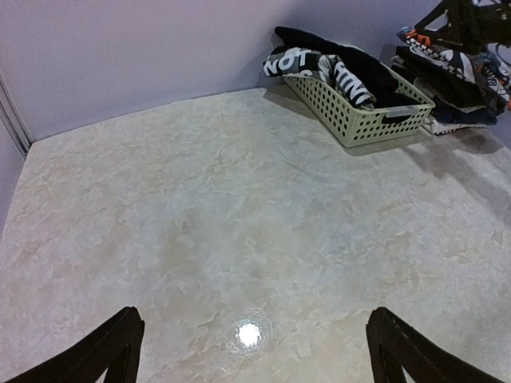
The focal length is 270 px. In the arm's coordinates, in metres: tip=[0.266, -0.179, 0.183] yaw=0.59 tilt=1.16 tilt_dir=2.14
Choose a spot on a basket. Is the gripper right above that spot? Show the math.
Basket: at (355, 127)
Where the gripper would land: (246, 365)
Gap right in the picture ≈ 0.165 m
Gap up in the picture ≈ 0.319 m
Picture right, in the arm's axes = (cos(yaw), sin(yaw)) = (cos(0.59), sin(0.59)) = (0.831, 0.556)
Picture up, in the arm's axes = (-sin(yaw), cos(yaw)) = (-0.556, 0.831)
Move = gap right · picture right + gap up · picture up = 0.165 · (0.831, 0.556) + 0.319 · (-0.556, 0.831) = (-0.040, 0.357) m
New position = tip + move = (0.266, -0.179) + (-0.040, 0.357) = (0.226, 0.178) m
Length of the move = √((-0.040)² + 0.357²) = 0.359 m
Lined up (within 0.02 m)? 0.359 ≥ 0.02, so no
